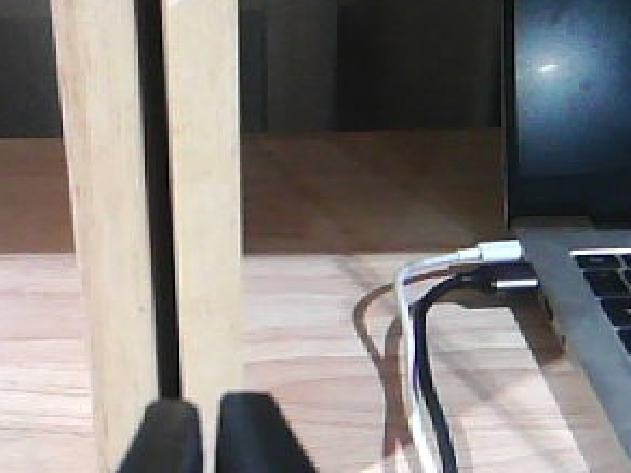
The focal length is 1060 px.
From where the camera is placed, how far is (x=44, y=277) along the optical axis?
1.500ft

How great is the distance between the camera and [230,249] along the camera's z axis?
0.910 feet

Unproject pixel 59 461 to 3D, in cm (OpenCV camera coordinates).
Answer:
(-8.5, 7.5, 35.3)

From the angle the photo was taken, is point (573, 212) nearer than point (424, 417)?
No

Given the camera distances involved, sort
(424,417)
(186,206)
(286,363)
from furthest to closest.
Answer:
(286,363) > (424,417) > (186,206)

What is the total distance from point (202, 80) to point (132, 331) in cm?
7.2

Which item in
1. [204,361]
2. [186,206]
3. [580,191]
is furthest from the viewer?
[580,191]

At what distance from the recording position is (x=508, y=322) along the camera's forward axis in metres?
0.434

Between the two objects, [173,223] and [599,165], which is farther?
[599,165]

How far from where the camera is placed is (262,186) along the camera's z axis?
0.537 meters

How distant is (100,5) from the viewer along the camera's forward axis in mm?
237

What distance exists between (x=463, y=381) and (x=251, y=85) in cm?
29.9

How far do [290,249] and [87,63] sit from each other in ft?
0.815

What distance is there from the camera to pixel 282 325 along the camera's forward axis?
43.0 cm

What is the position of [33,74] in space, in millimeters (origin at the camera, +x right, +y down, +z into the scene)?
(-180, -104, 669)

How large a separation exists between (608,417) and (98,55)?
215mm

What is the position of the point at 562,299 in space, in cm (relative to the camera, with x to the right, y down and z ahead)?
(9.4, 2.4, 42.3)

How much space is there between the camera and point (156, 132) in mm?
264

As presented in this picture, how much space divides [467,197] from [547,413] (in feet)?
0.541

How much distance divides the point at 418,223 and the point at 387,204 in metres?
0.024

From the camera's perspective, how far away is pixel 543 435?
1.232ft

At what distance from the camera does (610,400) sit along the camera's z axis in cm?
37.2

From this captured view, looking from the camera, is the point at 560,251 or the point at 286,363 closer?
the point at 286,363
